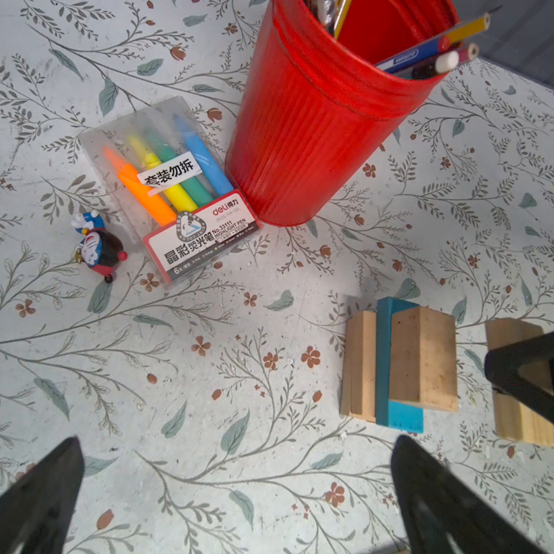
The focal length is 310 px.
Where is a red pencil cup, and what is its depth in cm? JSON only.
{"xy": [324, 106], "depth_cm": 17.1}
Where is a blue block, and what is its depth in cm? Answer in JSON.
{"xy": [400, 416], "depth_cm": 21.9}
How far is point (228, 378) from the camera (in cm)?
24.2
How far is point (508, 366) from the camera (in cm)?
16.3
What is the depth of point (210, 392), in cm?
23.7
